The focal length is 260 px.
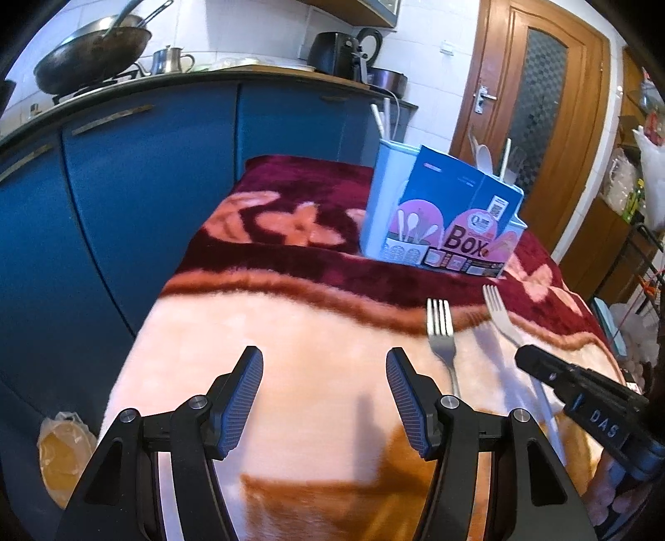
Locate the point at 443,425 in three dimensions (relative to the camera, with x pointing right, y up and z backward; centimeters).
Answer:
(3.8, -4.6, -6.8)

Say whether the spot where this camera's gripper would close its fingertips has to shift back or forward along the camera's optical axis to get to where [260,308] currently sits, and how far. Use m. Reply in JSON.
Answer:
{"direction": "forward", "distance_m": 0.054}

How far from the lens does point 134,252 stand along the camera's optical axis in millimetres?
417

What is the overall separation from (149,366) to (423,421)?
16.2cm

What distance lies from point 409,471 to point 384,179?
0.741 feet

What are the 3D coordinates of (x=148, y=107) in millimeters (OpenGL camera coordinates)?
(-307, 304, -280)

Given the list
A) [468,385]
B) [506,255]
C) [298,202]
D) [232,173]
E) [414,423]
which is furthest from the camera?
[232,173]

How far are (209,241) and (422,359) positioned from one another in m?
0.231

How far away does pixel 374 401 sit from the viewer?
0.143 metres

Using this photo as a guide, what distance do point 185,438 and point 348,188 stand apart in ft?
1.267

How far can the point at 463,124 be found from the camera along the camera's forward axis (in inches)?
43.11

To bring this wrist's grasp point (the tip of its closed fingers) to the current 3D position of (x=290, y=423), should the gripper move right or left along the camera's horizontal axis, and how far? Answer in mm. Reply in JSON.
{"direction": "left", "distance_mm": 20}

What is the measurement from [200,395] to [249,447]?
61 mm

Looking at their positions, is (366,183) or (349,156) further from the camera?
(349,156)

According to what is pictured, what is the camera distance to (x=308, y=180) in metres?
0.382

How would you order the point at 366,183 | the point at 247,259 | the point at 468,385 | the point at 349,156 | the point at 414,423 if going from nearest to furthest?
the point at 414,423 < the point at 468,385 < the point at 247,259 < the point at 366,183 < the point at 349,156

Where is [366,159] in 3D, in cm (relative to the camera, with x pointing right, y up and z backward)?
(18.8, 58.9, -110.0)

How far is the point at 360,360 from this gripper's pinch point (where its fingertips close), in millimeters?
43

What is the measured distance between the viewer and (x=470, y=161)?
1194 millimetres

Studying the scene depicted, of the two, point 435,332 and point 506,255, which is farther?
point 506,255

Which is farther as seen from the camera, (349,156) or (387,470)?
(349,156)

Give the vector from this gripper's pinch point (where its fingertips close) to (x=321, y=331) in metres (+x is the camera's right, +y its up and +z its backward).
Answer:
(-0.003, 0.003, -0.047)

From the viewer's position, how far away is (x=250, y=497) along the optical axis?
0.302ft

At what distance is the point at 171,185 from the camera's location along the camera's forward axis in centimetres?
42.3

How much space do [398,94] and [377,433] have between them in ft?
5.081

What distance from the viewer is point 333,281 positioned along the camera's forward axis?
215mm

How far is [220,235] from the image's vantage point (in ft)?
0.879
